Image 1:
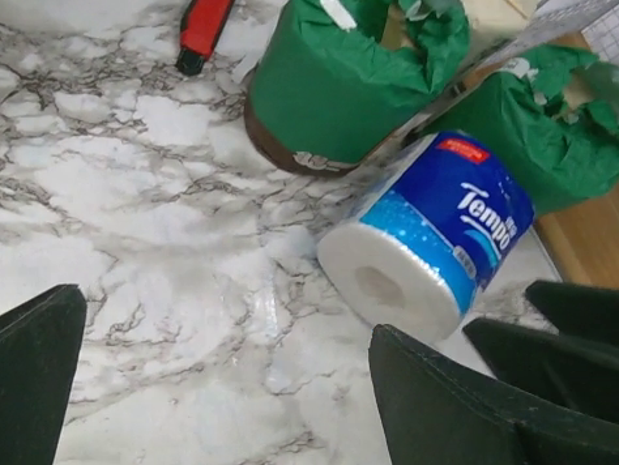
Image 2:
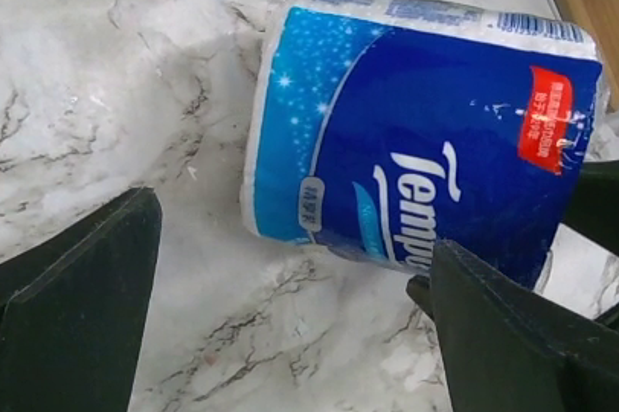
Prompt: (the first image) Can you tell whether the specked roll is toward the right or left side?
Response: Right.

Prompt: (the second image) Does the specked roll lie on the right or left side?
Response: Right.

